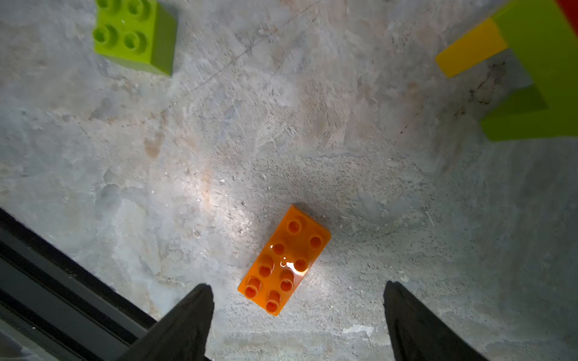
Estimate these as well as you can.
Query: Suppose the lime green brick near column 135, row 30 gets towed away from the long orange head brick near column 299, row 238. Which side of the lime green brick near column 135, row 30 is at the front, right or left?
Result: left
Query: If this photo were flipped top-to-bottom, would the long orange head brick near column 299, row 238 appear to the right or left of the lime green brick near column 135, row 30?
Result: right
